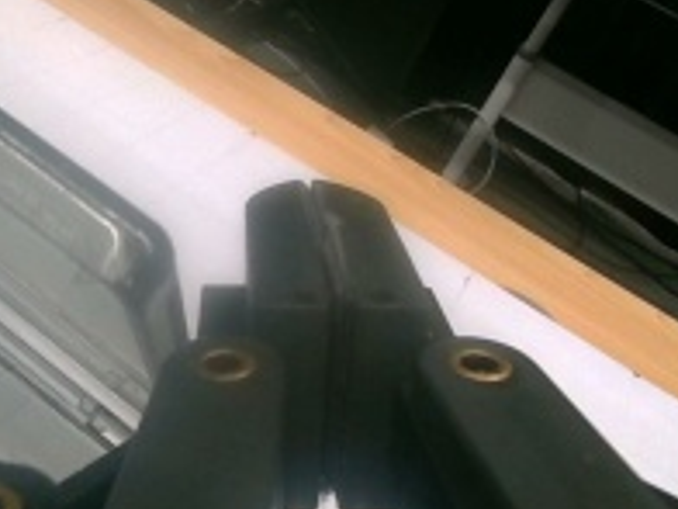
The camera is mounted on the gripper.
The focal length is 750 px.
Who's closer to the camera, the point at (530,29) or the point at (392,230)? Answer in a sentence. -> From the camera's viewpoint, the closer of the point at (530,29) and the point at (392,230) is the point at (392,230).
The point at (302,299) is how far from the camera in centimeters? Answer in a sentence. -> From the viewpoint of this photo, the point at (302,299) is 8.2 centimeters away.
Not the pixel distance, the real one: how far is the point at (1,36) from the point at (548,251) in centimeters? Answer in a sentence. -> The distance of the point at (1,36) from the point at (548,251) is about 30.3 centimeters.
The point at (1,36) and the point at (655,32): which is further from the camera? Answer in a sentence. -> For the point at (1,36) versus the point at (655,32), the deeper object is the point at (655,32).
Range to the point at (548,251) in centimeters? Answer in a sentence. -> The distance between the camera and the point at (548,251) comes out to 42.3 centimeters.
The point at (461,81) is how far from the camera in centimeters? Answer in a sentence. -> The distance between the camera and the point at (461,81) comes out to 166.0 centimeters.
